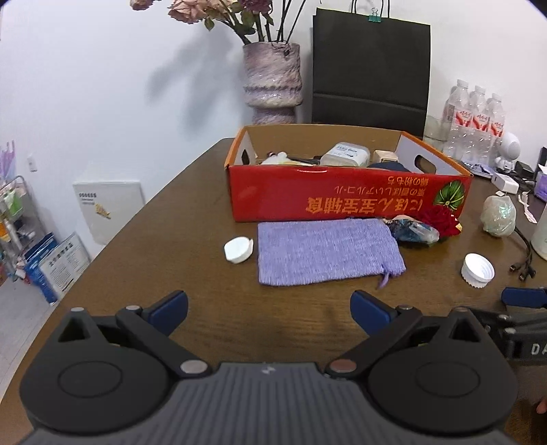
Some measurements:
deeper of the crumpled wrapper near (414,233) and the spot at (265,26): spot at (265,26)
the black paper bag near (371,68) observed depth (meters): 0.43
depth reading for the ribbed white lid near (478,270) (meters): 0.20
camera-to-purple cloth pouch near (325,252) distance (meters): 0.25
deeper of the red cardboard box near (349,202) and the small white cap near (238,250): red cardboard box
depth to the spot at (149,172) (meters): 0.80
